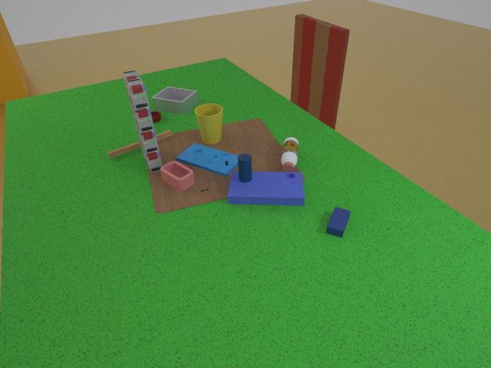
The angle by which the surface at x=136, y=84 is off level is 2°.
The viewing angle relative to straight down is 52°.
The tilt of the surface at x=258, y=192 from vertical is 90°.
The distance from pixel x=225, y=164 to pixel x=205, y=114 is 20.0 centimeters.
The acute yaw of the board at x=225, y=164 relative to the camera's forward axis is 59°.
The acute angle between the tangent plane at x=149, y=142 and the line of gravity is 0°.
